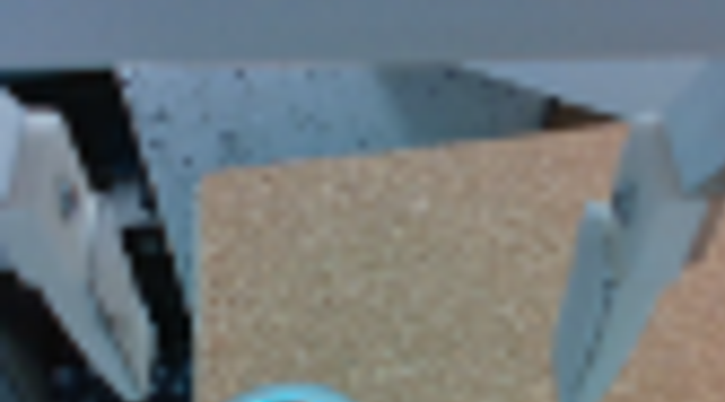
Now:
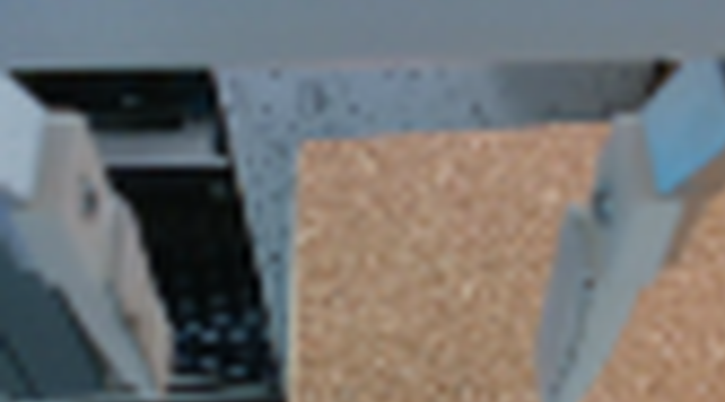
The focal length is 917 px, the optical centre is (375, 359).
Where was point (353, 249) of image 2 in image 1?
[251, 260]
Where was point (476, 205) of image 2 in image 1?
[356, 216]
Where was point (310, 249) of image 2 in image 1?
[213, 262]
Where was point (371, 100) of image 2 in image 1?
[285, 148]
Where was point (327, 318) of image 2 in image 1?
[230, 319]
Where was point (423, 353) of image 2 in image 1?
[314, 341]
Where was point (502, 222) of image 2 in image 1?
[379, 229]
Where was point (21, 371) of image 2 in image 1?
out of view
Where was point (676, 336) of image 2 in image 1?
[527, 311]
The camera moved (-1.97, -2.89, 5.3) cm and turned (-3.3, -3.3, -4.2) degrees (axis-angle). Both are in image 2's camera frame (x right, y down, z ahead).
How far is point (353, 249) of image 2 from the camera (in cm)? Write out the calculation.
Match in image 1: (251, 260)
Lens distortion: small
Without the rotation = (251, 260) rotated by (3.3, 3.3, 4.2) degrees = (313, 200)
Parallax in y = 200 − 249 = -49 px
Pixels from centre = 200 − 359 = -159 px
Depth = (focal length × move down − pixels from centre × move ahead) / parallax = (917 × (-2.89) − (-159) × 5.3) / (-49) = (-2650.13 − (-842.7)) / (-49) = -1807.43 / (-49) = 36.9 cm
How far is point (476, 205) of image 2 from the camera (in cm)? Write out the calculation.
Match in image 1: (356, 216)
Lens distortion: small
Without the rotation = (356, 216) rotated by (3.3, 3.3, 4.2) degrees = (421, 162)
Parallax in x = 421 − 476 = -55 px
Pixels from centre = 421 − 375 = 46 px
Depth = (focal length × move right − pixels from centre × move ahead) / parallax = (917 × (-1.97) − 46 × 5.3) / (-55) = (-1806.49 − 243.8) / (-55) = -2050.29 / (-55) = 37.3 cm
